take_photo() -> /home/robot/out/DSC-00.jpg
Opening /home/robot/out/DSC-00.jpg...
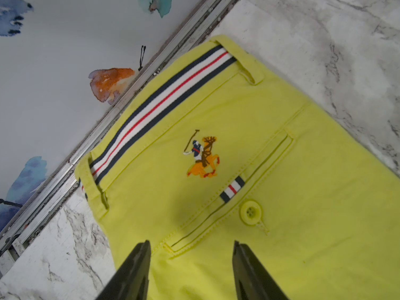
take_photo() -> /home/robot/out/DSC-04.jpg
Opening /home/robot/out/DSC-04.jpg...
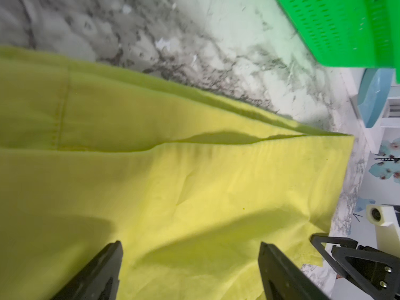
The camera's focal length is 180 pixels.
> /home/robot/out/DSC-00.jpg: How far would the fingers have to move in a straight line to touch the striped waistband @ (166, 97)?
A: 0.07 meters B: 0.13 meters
B: 0.13 meters
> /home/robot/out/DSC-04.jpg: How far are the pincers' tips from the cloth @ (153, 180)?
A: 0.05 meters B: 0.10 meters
A: 0.05 meters
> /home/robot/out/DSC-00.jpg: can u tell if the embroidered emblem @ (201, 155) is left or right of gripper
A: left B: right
B: right
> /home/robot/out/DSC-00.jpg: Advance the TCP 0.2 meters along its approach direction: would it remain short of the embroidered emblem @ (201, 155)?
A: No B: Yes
A: No
